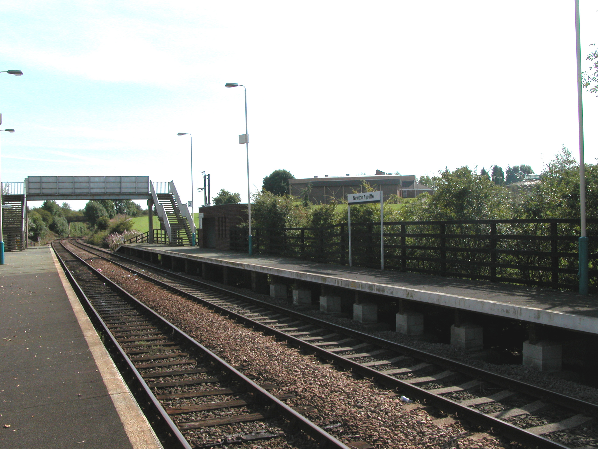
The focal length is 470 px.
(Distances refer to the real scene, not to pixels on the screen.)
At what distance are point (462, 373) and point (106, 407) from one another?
448cm

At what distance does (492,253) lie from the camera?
935 cm

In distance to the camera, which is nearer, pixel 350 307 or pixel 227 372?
pixel 227 372

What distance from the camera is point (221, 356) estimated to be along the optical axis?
24.7 ft

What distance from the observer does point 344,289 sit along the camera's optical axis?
1234 centimetres

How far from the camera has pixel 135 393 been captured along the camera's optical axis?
6.15 metres

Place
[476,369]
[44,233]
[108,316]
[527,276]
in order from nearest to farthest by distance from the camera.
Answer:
[476,369] → [527,276] → [108,316] → [44,233]

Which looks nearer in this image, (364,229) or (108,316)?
(108,316)

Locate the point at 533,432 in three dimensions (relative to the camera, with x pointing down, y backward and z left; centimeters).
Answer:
(204, -462, -230)

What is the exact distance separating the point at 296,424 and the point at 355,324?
16.8 feet

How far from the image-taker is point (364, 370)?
21.3 ft

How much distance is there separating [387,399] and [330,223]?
44.0 feet

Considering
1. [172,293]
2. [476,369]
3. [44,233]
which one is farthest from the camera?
[44,233]

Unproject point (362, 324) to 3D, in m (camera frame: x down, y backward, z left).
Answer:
(2.10, -9.85, -1.34)

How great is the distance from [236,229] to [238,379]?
17.5m

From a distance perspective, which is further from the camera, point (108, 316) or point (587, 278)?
point (108, 316)

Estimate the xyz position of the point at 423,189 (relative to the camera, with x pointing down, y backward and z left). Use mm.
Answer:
(-5424, -72125, -19029)

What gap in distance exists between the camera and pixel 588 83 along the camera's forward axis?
8.37m

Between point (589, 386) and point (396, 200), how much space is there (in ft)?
41.4

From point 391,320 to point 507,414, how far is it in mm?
6342

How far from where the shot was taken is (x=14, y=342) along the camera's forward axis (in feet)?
25.7

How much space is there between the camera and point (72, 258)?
113ft

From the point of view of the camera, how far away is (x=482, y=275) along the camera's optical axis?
9875 mm
